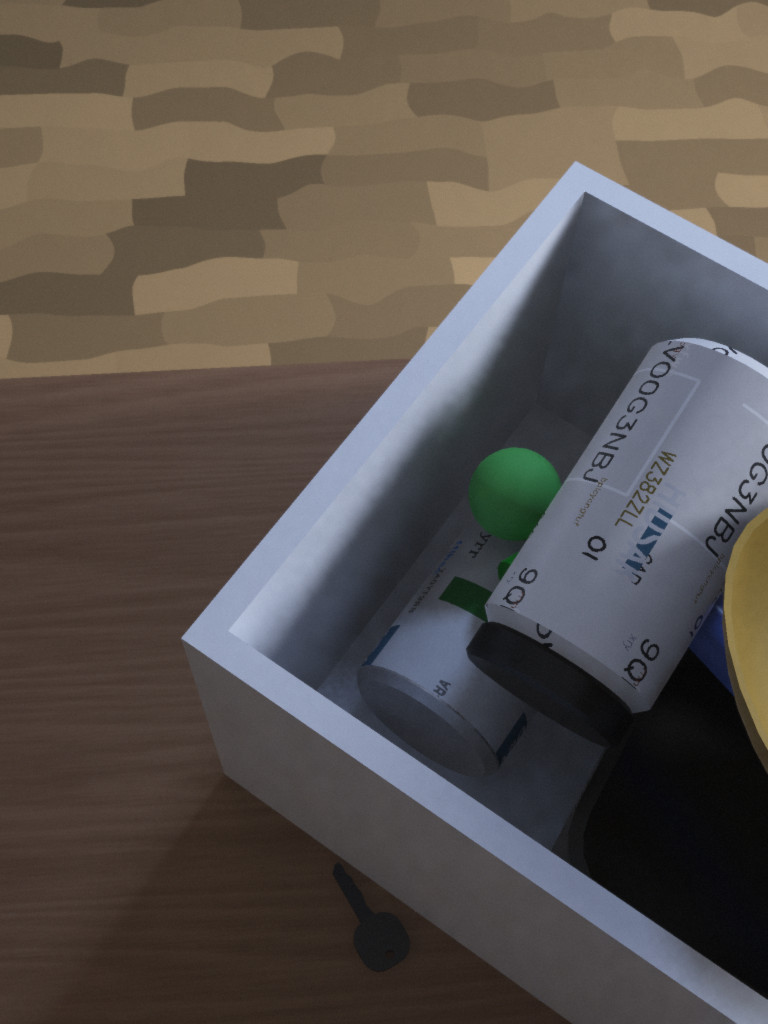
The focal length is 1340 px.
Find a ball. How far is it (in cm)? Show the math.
Position in the image: (512, 492)
Opposite edges: (485, 529), (535, 452)
Size in pixels = sqrt((535 - 485)^2 + (529 - 452)^2) = 92 px
True size: about 3.9 cm
Distance = focal length * true size / size in pixels = 1340 * 3.9 / 92 = 56.8 cm
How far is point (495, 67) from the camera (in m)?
1.694
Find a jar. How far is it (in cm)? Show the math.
Position in the image: (633, 543)
Opposite edges: (535, 709), (751, 358)
Size in pixels = sqrt((751 - 535)^2 + (709 - 358)^2) = 412 px
True size: about 15.6 cm
Distance = focal length * true size / size in pixels = 1340 * 15.6 / 412 = 50.7 cm
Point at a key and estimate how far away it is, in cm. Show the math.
Position in the image: (373, 928)
Opposite edges: (336, 863), (395, 964)
Size in pixels = sqrt((395 - 336)^2 + (964 - 863)^2) = 117 px
True size: about 5.0 cm
Distance = focal length * true size / size in pixels = 1340 * 5.0 / 117 = 57.3 cm
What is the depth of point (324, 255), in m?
1.557
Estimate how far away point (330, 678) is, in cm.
62.8
